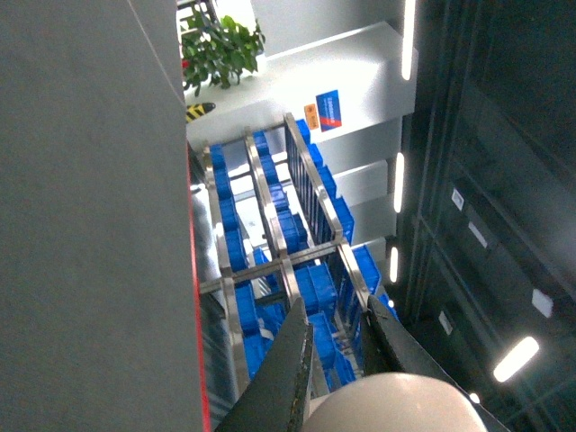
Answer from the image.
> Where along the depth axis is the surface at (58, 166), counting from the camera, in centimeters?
43.6
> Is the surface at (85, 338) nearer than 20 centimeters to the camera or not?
no
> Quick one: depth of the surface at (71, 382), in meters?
0.355
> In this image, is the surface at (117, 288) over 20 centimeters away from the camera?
yes
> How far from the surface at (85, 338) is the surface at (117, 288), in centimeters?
10.5
